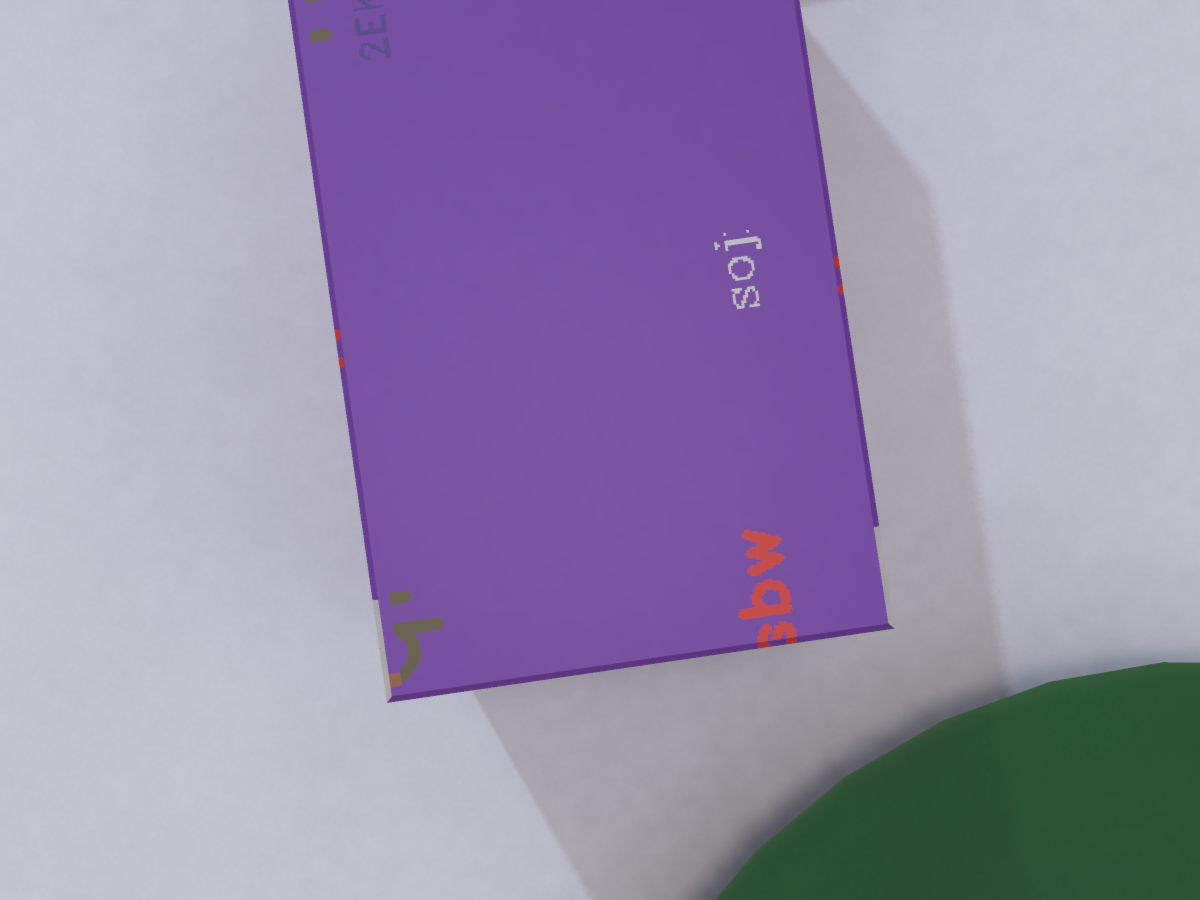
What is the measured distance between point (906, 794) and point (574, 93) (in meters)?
0.124

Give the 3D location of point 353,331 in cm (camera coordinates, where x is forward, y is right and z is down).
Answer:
(20.2, -3.0, -1.4)

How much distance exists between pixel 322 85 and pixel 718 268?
0.053 m

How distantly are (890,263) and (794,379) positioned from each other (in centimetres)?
8.9

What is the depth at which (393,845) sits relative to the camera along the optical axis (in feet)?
0.919

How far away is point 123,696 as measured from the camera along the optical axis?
0.281 m

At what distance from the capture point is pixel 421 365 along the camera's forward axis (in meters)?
0.202

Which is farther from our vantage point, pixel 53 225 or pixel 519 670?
pixel 53 225

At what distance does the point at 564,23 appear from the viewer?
204 millimetres

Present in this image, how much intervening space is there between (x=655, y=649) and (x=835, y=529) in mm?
26

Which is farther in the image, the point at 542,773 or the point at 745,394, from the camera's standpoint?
the point at 542,773

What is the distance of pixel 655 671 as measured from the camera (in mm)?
281

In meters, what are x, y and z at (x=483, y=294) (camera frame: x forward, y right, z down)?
(0.202, -0.014, -0.019)

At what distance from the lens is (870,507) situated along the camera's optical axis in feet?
0.661

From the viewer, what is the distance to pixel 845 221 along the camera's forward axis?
0.931 feet

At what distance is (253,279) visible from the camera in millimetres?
284

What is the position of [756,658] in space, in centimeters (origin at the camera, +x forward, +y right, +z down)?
(28.1, 2.6, 3.5)

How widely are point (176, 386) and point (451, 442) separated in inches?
3.85

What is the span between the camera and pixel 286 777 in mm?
281

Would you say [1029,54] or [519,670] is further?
[1029,54]

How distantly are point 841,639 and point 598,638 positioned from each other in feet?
0.297
